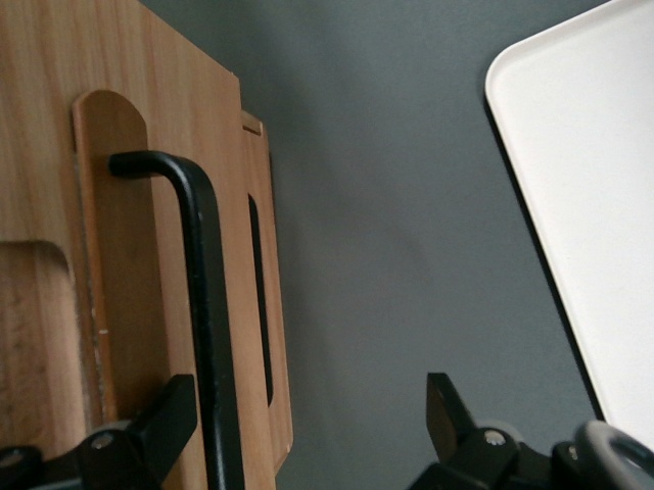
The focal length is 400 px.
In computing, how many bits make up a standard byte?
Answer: Eight bits
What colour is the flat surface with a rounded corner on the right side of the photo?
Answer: It is white.
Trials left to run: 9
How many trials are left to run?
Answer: There are 9 trials left to run.
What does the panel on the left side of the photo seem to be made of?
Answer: It seems to be made of wood.
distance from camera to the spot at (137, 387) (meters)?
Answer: ~0.136 m
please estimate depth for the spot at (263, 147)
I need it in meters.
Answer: ~0.388 m
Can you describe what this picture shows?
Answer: The picture shows a light wooden object with a curved black handle on the left, a pale rounded-corner panel on the right, a grey surface between them, and black gripper parts along the bottom edge.
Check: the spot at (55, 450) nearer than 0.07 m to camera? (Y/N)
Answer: N
